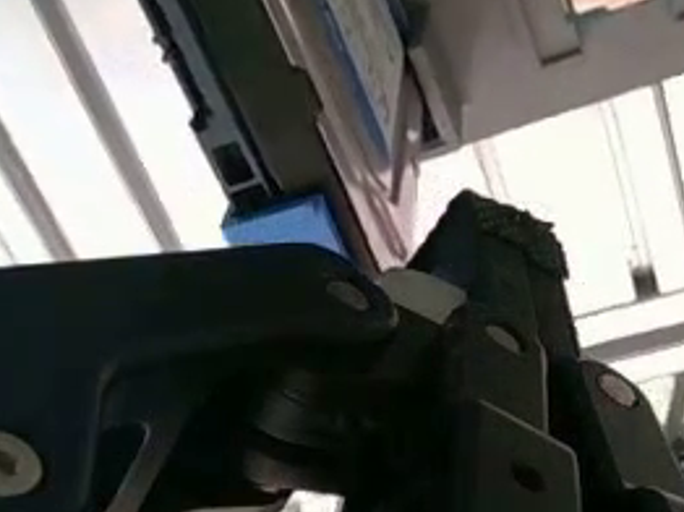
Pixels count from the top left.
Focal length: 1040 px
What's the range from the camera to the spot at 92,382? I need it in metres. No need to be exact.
Estimated at 0.09 metres.
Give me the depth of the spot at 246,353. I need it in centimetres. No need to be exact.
The depth is 10 centimetres.
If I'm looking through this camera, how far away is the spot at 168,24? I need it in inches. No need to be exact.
Close to 7 inches.
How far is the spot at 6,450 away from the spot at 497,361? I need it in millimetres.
56 millimetres
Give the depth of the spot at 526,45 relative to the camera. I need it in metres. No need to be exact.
0.32 metres or so.
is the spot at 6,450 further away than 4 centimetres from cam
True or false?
true
